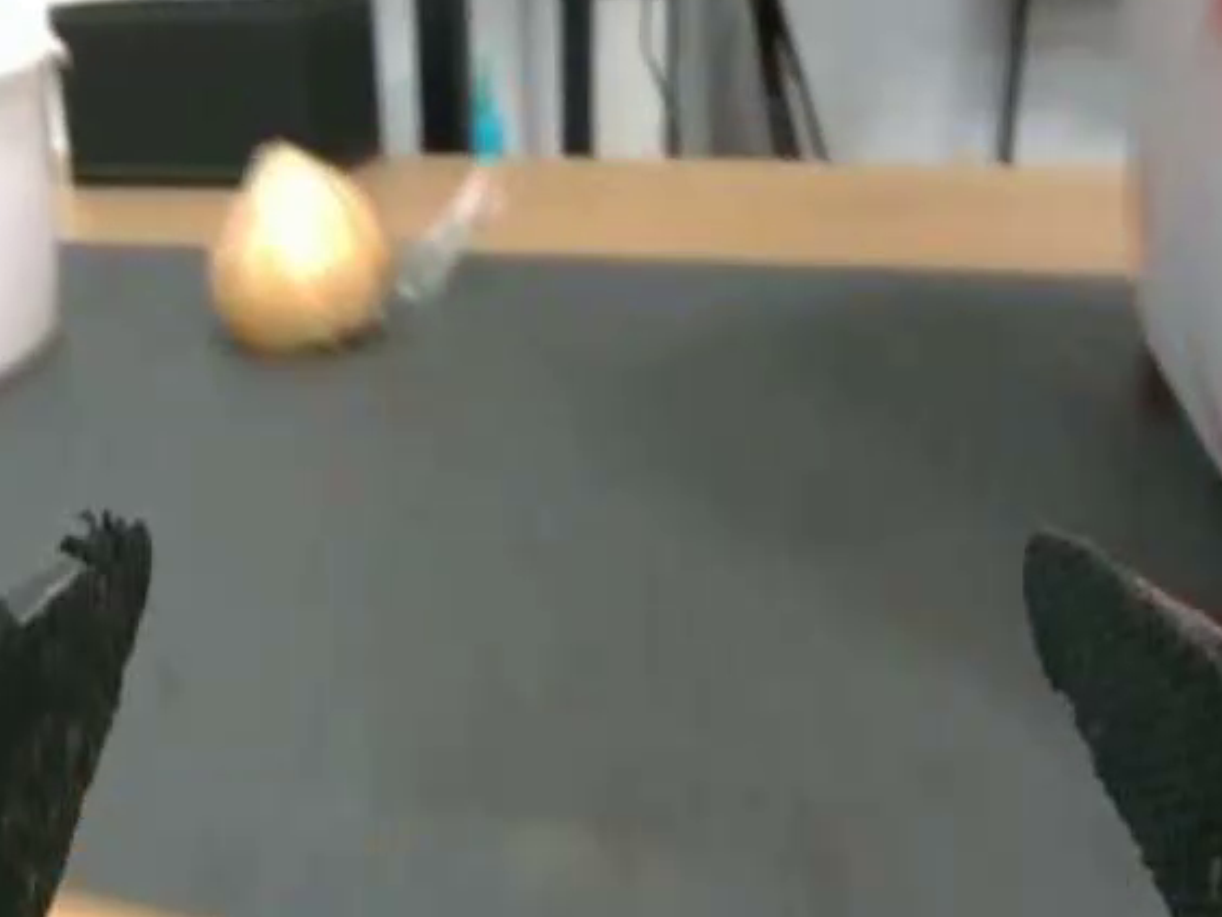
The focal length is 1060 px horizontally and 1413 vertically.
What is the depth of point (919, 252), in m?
0.537
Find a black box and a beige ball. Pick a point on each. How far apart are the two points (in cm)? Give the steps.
Black box: pixel (180, 83), depth ≈ 73.3 cm
Beige ball: pixel (304, 256), depth ≈ 43.2 cm
Difference in the image plane ≈ 21.1 cm
Depth difference = 73.3 − 43.2 = 30.1 cm
Straight-line distance = √(difference in the image plane² + depth difference²) = √(21.1² + 30.1²) = 36.8 cm
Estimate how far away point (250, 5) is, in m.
0.710
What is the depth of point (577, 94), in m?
1.484
